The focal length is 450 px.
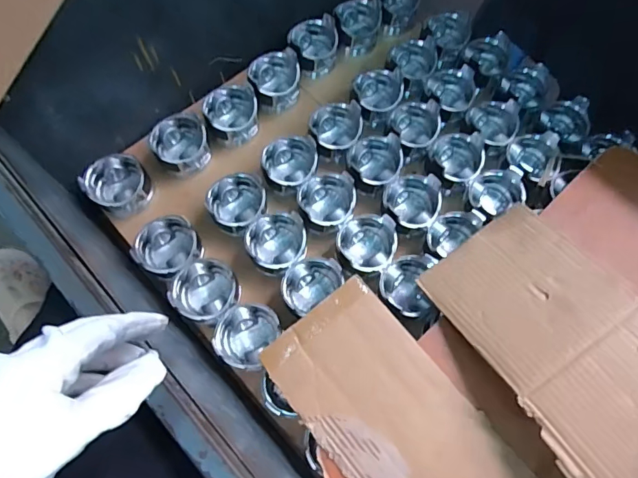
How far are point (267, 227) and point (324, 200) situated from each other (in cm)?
10.2

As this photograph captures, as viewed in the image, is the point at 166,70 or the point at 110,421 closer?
the point at 110,421

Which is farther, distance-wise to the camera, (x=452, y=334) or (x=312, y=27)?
(x=312, y=27)

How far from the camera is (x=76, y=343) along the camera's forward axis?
25.1 cm

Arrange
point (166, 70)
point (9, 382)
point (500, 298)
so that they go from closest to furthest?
point (9, 382), point (500, 298), point (166, 70)

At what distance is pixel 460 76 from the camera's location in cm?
75.5

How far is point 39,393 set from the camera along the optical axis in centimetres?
22.7

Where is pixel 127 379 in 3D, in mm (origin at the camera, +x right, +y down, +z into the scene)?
(-105, 78, 254)

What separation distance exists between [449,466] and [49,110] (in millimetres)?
675

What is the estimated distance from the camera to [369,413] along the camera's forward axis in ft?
1.767

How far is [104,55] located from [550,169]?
2.204 ft

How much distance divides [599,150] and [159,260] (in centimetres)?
72.1

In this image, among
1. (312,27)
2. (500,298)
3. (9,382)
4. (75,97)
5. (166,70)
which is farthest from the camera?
(312,27)

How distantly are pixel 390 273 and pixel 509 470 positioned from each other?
0.916ft

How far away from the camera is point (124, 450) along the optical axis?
1.178 feet

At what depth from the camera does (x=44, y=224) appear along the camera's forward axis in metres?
0.408

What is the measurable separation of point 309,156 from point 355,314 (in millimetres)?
284

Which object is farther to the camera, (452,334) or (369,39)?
(369,39)

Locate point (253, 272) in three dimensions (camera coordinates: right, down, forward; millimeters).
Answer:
(-100, 52, 699)

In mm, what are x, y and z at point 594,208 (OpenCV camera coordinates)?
(407, -45, 660)

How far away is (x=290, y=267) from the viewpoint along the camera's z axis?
2.155ft

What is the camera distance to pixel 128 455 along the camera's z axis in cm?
36.0

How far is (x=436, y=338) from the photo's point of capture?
22.93 inches
